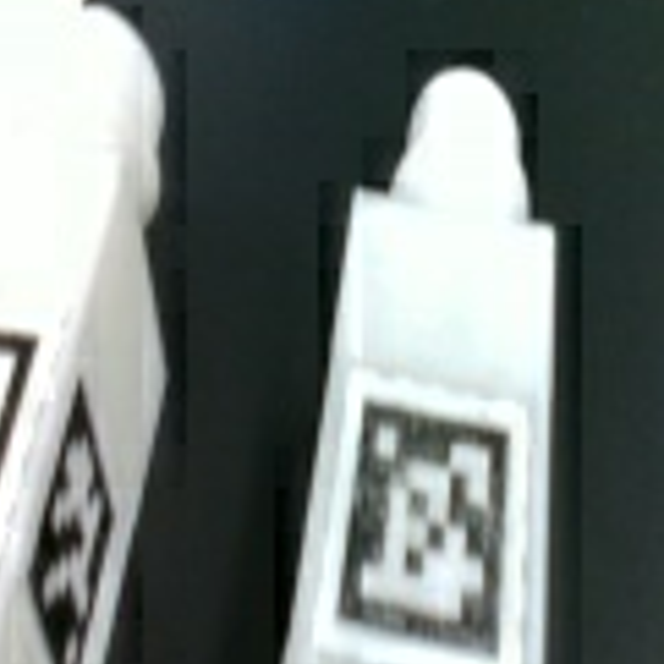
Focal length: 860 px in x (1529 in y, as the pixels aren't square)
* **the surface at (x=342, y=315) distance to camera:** 4.8 inches
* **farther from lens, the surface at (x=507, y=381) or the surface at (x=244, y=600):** the surface at (x=244, y=600)
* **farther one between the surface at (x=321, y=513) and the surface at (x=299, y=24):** the surface at (x=299, y=24)
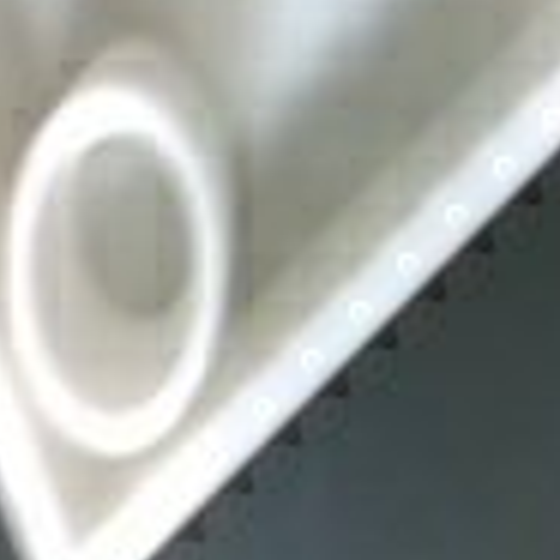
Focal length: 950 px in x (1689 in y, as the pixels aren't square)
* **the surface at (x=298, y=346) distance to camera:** 6.2 inches
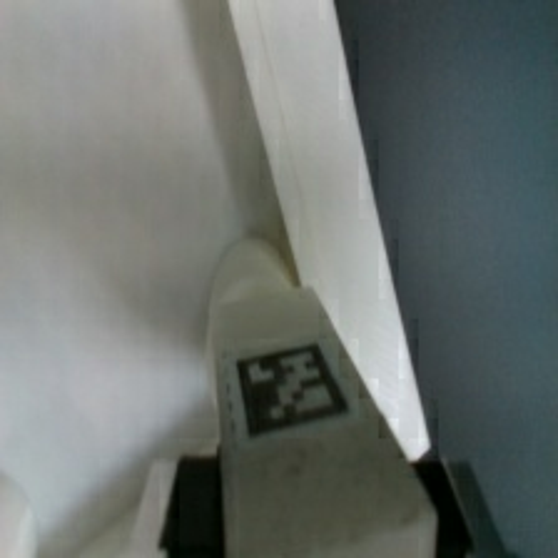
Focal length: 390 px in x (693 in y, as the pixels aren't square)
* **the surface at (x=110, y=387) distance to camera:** 5.8 inches
